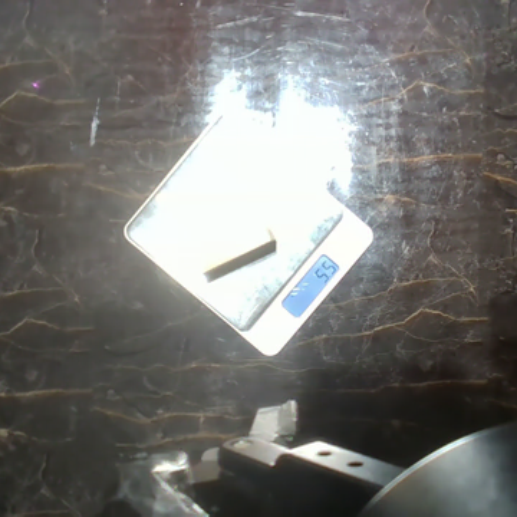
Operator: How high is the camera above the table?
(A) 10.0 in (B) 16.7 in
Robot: (B)
